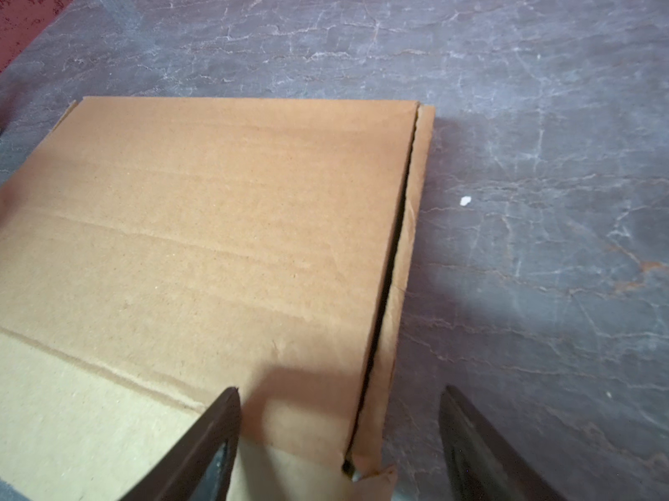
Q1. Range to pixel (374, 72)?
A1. 23.9 cm.

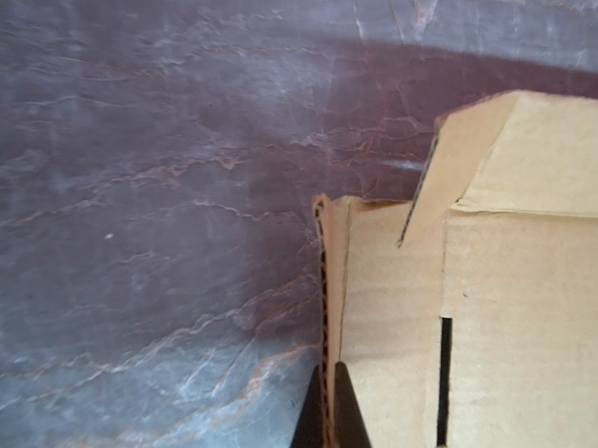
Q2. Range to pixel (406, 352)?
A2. 12.1 cm.

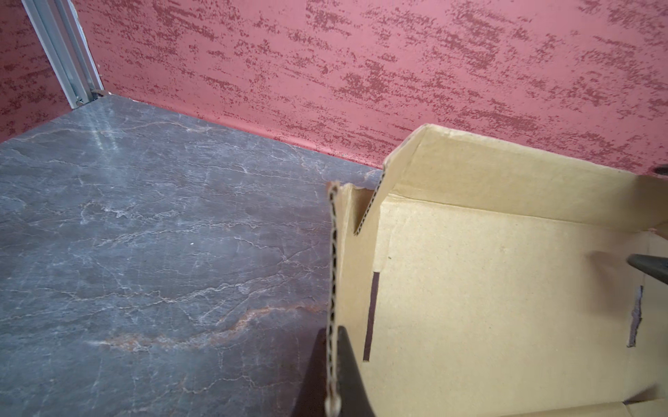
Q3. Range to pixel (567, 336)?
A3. 15.7 cm.

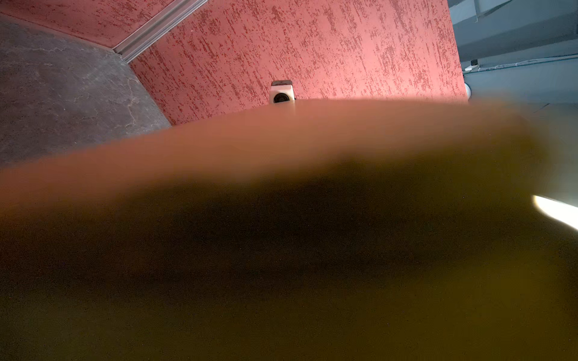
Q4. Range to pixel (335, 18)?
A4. 63.7 cm.

